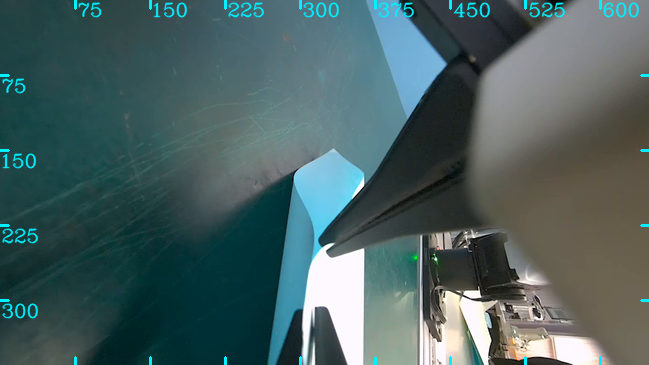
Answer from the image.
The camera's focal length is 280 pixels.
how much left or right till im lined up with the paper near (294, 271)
0.4 inches left
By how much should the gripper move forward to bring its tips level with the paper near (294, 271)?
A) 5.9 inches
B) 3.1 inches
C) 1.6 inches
C
